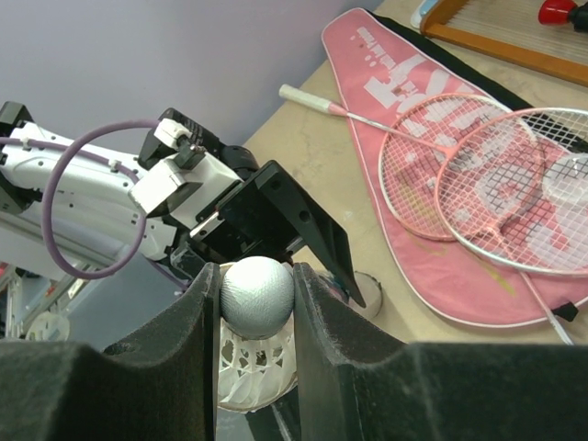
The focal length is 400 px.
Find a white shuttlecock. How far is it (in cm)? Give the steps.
Position in the image: (257, 287)
Edges: (257, 256), (257, 338)
Size in pixels = 338 - 256 = 82 px
Physical size ~ 2.6 cm
Distance from the camera = focal length * physical size / size in pixels = 400 * 2.6 / 82 = 12.7 cm
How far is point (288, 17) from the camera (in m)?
0.793
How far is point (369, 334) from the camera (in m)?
0.080
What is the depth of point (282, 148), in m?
0.788
